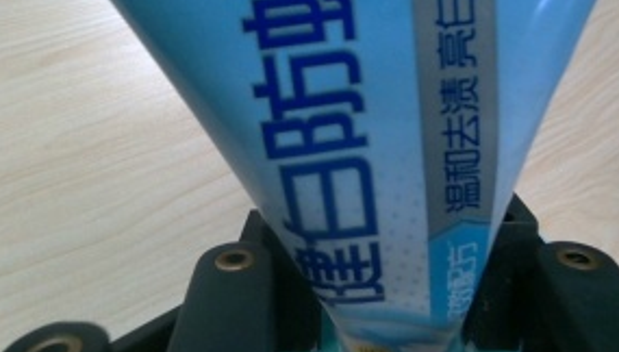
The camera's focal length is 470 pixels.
<question>Which is the far one, the light blue toothpaste tube at (363,79) or pixel (40,66)?</question>
<answer>pixel (40,66)</answer>
<question>Which is the far one, pixel (87,103) or pixel (502,279)?</question>
<answer>pixel (87,103)</answer>
<question>Which is the far one, pixel (587,70) or pixel (235,257)?</question>
<answer>pixel (587,70)</answer>
<question>Which is the far one, pixel (209,177) or pixel (604,135)?</question>
<answer>pixel (604,135)</answer>
<question>So how far is the light blue toothpaste tube at (363,79) from pixel (209,177)?</question>
<answer>approximately 210 mm</answer>
<question>How far is it from pixel (87,103) over to pixel (587,70)?</question>
<answer>approximately 353 mm</answer>
<question>Can you measure pixel (502,279) to pixel (235,257)?</question>
<answer>approximately 43 mm</answer>
<question>If I drew a straight line from pixel (40,66) to pixel (604,135), how long would it be?</question>
<answer>approximately 362 mm</answer>
